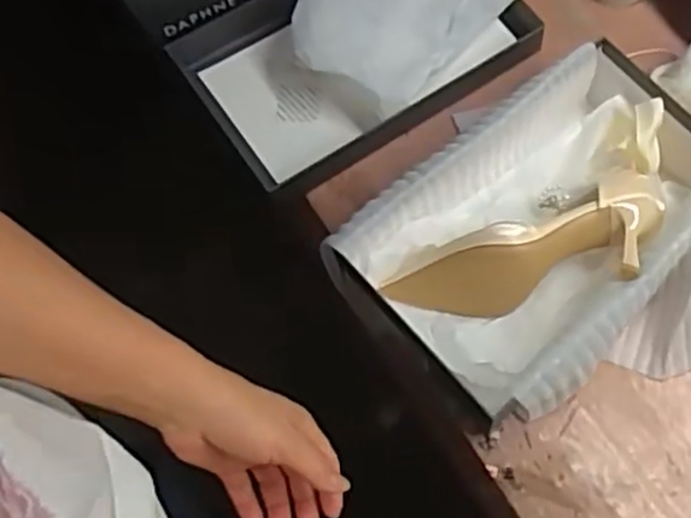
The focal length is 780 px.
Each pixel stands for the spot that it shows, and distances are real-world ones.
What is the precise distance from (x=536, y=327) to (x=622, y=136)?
185mm

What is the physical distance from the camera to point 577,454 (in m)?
0.61

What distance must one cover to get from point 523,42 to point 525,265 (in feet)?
0.82

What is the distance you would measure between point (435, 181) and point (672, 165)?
21.7 cm

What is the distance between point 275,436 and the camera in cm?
51.4

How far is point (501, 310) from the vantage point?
629 millimetres

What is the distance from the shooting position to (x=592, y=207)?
24.14 inches

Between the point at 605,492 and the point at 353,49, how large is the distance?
16.49 inches

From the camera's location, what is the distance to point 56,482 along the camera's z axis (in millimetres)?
397

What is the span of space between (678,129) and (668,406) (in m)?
0.24

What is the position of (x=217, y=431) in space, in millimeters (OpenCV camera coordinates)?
(-74, 106, 510)

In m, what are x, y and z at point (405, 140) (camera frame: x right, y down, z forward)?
(0.059, -0.111, 0.731)

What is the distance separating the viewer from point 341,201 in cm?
74.3

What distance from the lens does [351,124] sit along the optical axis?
2.352 ft

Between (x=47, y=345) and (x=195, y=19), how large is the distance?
15.65 inches

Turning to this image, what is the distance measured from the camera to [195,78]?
0.77 metres

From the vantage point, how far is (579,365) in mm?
550

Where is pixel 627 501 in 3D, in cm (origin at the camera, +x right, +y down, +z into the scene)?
(22.3, 19.3, 59.4)
